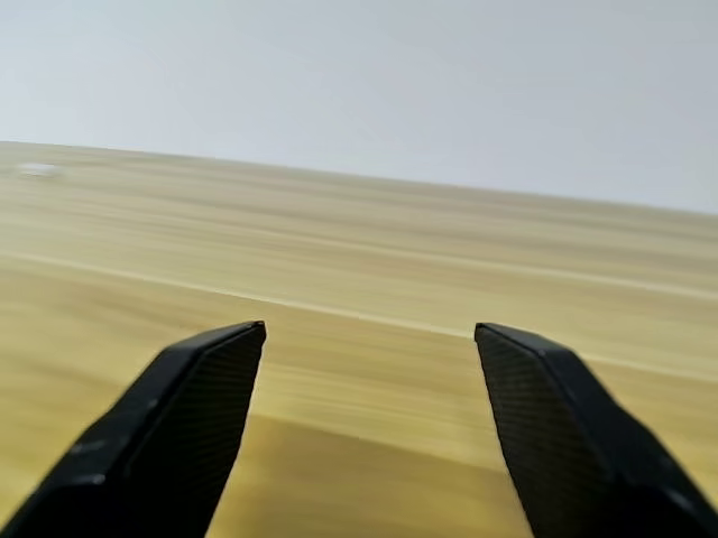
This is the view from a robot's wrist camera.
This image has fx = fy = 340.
Taking depth into account, the spot at (227, 361) and the spot at (319, 434) are 2 in apart.
Taking depth into account, the spot at (251, 512) and the spot at (214, 235) are 10 in apart.
Taking depth into account, the spot at (407, 377) and the spot at (546, 276) are 7 in apart.
The spot at (319, 434) lies at roughly 5 in from the camera.
The spot at (227, 361) has a depth from the camera of 3 in.
The spot at (214, 235) appears at a camera distance of 11 in.
The z-distance from the camera to the spot at (205, 286) is 9 in.
The z-distance from the camera to the spot at (407, 377) is 6 in.
